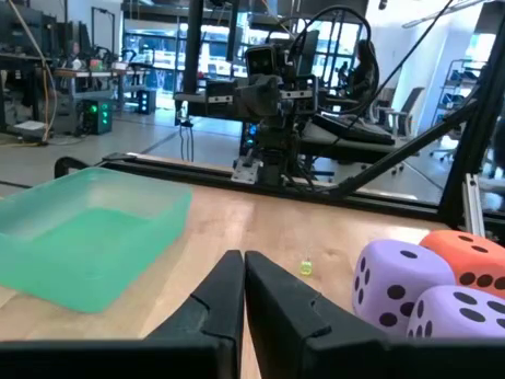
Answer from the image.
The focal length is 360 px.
Which word, right or left, makes 'the orange die seen at x=483, y=263 is not to the ___ of the gripper' true from the camera's view?
A. left B. right
A

Which side of the image, left or right, is farther from the teal bin seen at x=62, y=241?
A. left B. right
B

